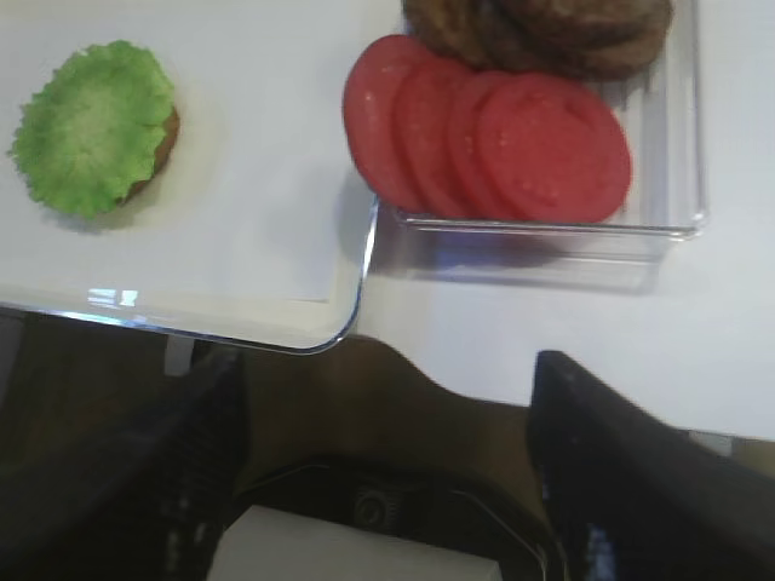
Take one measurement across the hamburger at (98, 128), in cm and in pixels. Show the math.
Real size: about 11.1 cm
Opposite edges: (28, 189), (164, 72)
Size in pixels = sqrt((164 - 28)^2 + (189 - 72)^2) = 179 px
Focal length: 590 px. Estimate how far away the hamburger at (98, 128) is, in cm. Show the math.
Depth = focal length * real size / size in pixels = 590 * 11.1 / 179 = 36.6 cm
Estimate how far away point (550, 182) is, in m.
0.275
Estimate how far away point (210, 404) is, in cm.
9.8
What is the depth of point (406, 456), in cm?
103.1
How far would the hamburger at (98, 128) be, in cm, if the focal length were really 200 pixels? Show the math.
Depth = focal length * real size / size in pixels = 200 * 11.1 / 179 = 12.4 cm
